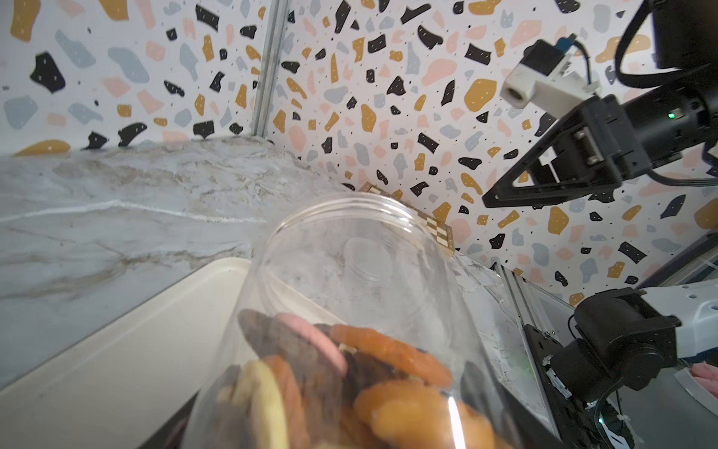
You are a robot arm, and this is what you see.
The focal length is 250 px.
The spot at pixel (x=230, y=258) vs the spot at pixel (x=554, y=155): how much deeper into the scene is the first?
With the spot at pixel (x=554, y=155) set to zero depth, the spot at pixel (x=230, y=258) sits at 7.2 centimeters.
How much extra depth does the spot at pixel (x=397, y=54) have over the spot at pixel (x=57, y=154)?
The distance from the camera to the spot at pixel (x=397, y=54) exceeds that to the spot at pixel (x=57, y=154) by 20.3 centimeters.
Which is closer to the camera if you compare the spot at pixel (x=544, y=60) and the spot at pixel (x=324, y=159)?
Of the spot at pixel (x=324, y=159) and the spot at pixel (x=544, y=60), the one nearer the lens is the spot at pixel (x=544, y=60).
What's the depth of the spot at pixel (x=501, y=149) in this frame?
The spot at pixel (x=501, y=149) sits 55.8 centimeters from the camera.
